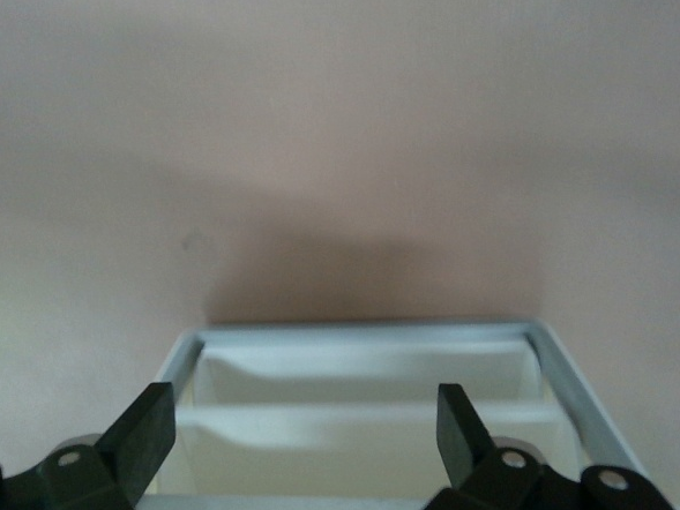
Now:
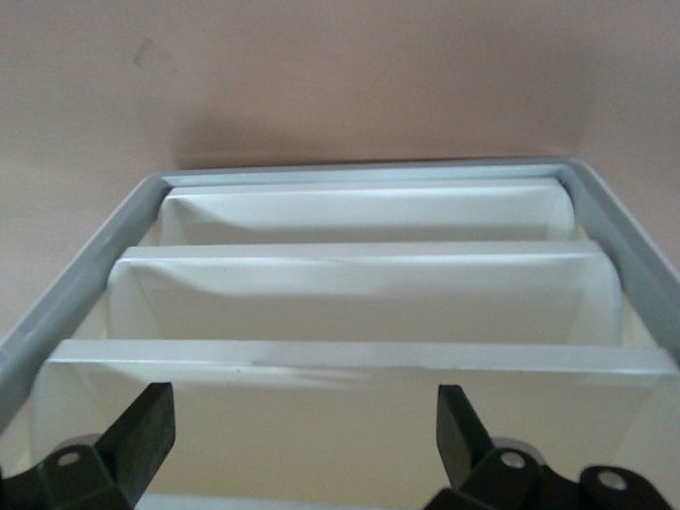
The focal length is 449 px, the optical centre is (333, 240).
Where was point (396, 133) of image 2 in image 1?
[394, 299]
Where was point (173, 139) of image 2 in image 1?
[207, 300]
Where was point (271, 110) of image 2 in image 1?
[292, 281]
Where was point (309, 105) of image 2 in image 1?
[324, 278]
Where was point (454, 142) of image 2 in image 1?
[441, 306]
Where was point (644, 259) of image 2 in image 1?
[595, 423]
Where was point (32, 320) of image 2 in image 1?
hidden
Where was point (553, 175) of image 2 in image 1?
[522, 333]
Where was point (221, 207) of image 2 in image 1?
[246, 359]
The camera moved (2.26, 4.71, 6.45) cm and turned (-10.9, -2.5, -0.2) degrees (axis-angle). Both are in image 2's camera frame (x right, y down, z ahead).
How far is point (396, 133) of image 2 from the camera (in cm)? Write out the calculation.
Match in image 1: (394, 299)
Lens distortion: small
With the camera's turn undone = (394, 299) rotated by (10.9, 2.5, 0.2) degrees = (414, 214)
Parallax in y = 214 - 133 = 81 px
Pixels from centre = 214 - 240 = -26 px
Depth = (focal length * move down - pixels from centre * move ahead) / parallax = (449 * 4.71 - (-26) * 6.45) / 81 = (2114.79 - (-167.7)) / 81 = 2282.49 / 81 = 28.2 cm
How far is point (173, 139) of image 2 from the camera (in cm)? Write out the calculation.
Match in image 1: (207, 300)
Lens distortion: small
With the camera's turn undone = (207, 300) rotated by (10.9, 2.5, 0.2) degrees = (229, 214)
Parallax in y = 214 - 139 = 75 px
Pixels from centre = 214 - 240 = -26 px
Depth = (focal length * move down - pixels from centre * move ahead) / parallax = (449 * 4.71 - (-26) * 6.45) / 75 = (2114.79 - (-167.7)) / 75 = 2282.49 / 75 = 30.4 cm
